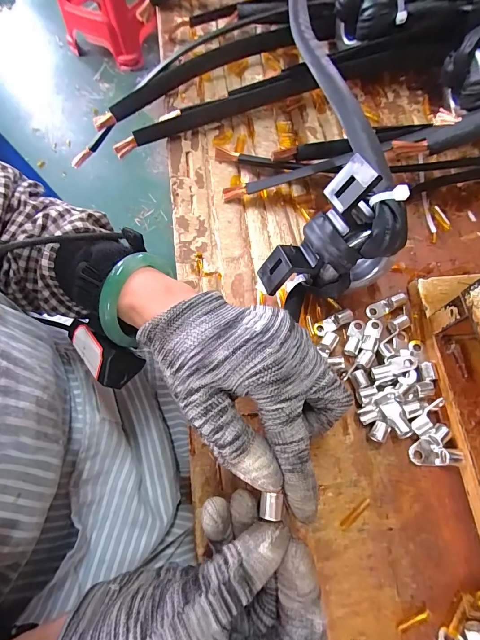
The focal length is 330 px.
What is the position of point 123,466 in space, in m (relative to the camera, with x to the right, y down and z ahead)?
(-0.107, 0.134, 0.300)

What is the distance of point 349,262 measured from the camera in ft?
0.723

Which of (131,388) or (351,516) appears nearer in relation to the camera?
(351,516)

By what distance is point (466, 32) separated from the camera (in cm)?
30.4

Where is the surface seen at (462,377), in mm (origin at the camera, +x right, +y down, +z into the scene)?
(156, 40, 229)

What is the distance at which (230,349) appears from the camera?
0.166m

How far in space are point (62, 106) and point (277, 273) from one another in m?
1.651

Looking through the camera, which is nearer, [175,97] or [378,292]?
[378,292]

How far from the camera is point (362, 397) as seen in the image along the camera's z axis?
0.231 metres

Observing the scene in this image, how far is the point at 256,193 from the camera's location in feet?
1.004

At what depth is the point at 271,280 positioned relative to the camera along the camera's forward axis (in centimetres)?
23.5

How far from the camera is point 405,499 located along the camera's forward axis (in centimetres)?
21.5

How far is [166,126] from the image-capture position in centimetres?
31.8

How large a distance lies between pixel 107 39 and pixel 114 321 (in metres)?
1.815

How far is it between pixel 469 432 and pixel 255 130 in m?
0.327

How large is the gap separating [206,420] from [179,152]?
0.279 m

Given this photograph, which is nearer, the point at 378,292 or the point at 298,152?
the point at 378,292

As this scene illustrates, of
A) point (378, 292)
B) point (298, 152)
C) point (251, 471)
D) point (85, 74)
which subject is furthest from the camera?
point (85, 74)

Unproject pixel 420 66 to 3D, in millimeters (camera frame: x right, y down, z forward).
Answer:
(193, -272, 350)

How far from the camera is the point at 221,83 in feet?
1.258

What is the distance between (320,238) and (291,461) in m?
0.140

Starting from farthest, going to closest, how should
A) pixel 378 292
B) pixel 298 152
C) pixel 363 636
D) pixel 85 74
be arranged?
1. pixel 85 74
2. pixel 298 152
3. pixel 378 292
4. pixel 363 636

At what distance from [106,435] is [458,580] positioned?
0.914ft
